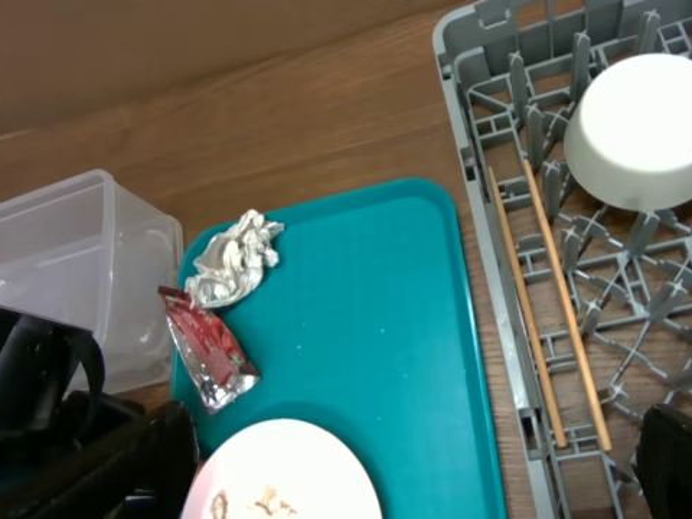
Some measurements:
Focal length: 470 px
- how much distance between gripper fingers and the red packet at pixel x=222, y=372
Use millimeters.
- ~384 mm
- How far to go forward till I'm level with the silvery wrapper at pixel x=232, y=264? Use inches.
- ~13.5 in
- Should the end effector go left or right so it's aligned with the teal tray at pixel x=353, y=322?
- left
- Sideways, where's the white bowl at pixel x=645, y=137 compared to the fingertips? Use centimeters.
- right: 15.9 cm
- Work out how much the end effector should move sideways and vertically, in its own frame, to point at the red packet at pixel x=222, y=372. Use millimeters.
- left: 179 mm and down: 203 mm
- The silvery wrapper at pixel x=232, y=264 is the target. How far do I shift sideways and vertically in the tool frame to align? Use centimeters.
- left: 18.2 cm and down: 12.6 cm
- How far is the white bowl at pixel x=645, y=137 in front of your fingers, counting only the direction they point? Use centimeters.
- ~26.0 cm
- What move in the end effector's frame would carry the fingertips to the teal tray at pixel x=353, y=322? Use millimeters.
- left: 60 mm, down: 166 mm and forward: 302 mm
